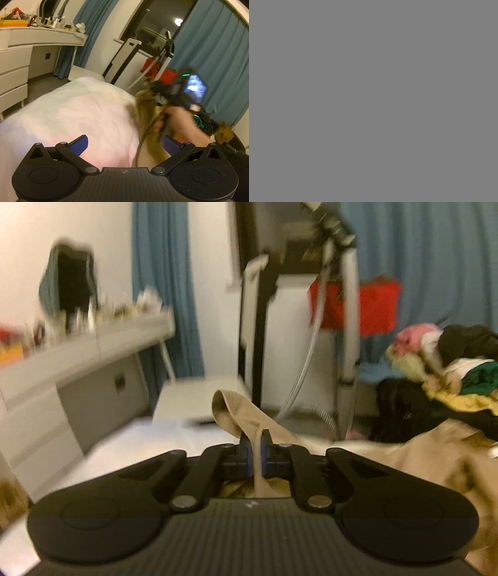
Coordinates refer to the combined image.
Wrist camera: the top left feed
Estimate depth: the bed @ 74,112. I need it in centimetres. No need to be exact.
It's about 29 cm away.
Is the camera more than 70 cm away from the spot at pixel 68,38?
yes
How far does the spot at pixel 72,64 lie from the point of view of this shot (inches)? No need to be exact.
55 in, roughly.
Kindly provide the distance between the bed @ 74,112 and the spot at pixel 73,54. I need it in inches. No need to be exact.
approx 61 in
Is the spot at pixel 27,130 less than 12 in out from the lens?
yes
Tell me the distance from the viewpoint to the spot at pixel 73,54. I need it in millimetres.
The depth is 1449 mm.
